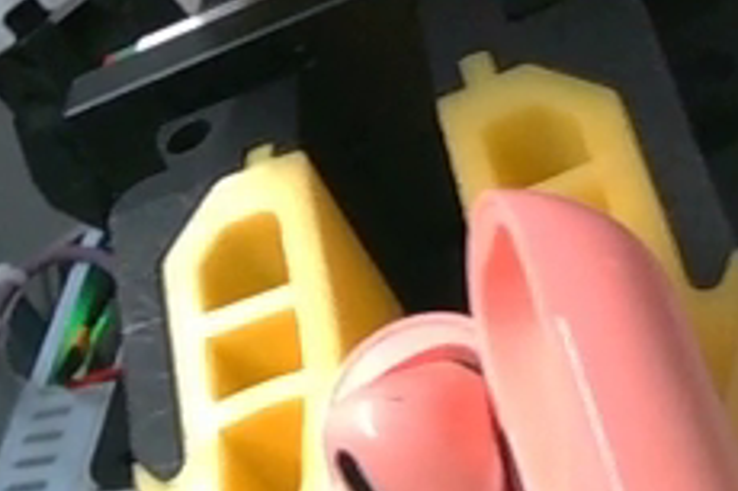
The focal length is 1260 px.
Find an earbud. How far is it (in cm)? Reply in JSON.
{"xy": [415, 444], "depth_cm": 10.8}
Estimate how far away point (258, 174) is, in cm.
14.6
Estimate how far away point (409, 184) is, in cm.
17.3
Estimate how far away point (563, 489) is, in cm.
9.7
